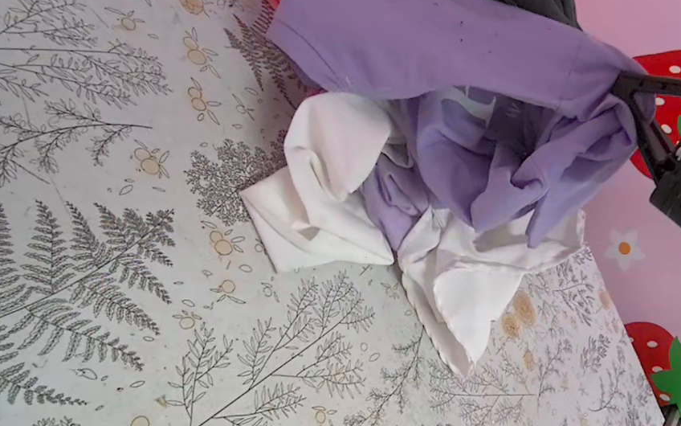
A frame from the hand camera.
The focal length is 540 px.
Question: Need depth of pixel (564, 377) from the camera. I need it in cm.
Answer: around 55.1 cm

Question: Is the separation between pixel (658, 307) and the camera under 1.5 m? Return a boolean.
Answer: true

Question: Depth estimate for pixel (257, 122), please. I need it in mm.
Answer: around 423 mm

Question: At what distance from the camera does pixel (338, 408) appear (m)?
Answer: around 0.364 m

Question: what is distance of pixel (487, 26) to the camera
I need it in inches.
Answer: around 13.1 in

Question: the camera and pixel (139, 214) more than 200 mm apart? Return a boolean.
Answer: true

